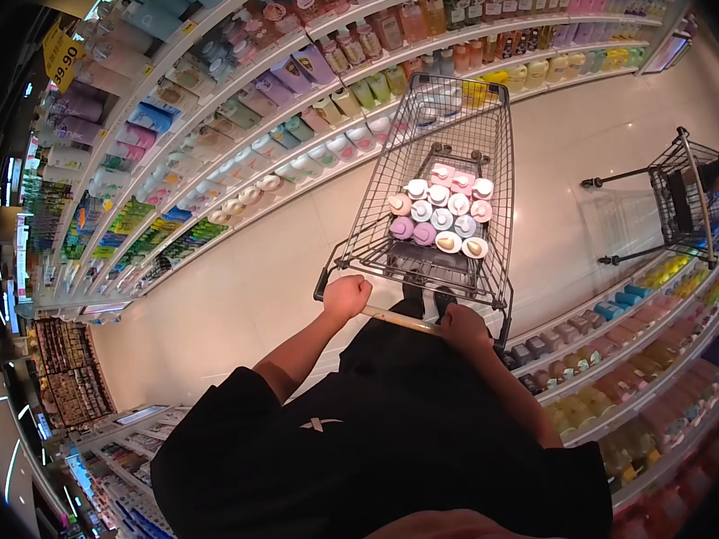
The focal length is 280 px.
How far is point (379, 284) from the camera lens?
1.934 m

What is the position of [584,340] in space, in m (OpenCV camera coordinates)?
(1.140, 0.372, 1.016)

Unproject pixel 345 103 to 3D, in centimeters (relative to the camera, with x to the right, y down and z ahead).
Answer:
(-6.5, -77.4, 112.2)

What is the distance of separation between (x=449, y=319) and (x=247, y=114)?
106.4 centimetres

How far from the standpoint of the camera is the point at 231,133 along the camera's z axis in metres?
1.020

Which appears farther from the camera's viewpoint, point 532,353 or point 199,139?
point 532,353

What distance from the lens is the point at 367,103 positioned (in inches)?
47.03

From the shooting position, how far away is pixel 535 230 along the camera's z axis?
1.541 meters

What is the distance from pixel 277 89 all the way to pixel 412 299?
137.1cm

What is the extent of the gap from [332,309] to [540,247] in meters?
1.526

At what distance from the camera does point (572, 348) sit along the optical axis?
103.6cm

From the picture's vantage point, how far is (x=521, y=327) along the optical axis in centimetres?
152.2

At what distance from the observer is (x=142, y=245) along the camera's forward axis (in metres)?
1.700

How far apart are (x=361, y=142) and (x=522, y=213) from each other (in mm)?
1146

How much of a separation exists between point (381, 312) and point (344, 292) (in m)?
0.106

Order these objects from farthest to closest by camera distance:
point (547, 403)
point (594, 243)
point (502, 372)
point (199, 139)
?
point (594, 243) > point (199, 139) > point (547, 403) > point (502, 372)

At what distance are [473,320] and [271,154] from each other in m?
1.273

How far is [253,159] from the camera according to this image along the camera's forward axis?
4.241ft

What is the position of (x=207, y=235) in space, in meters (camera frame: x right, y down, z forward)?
(-1.255, -0.276, 2.030)

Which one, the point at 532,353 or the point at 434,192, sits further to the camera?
the point at 532,353

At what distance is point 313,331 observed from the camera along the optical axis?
0.606 meters

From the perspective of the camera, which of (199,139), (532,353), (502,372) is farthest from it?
(532,353)

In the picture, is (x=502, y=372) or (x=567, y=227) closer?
(x=502, y=372)
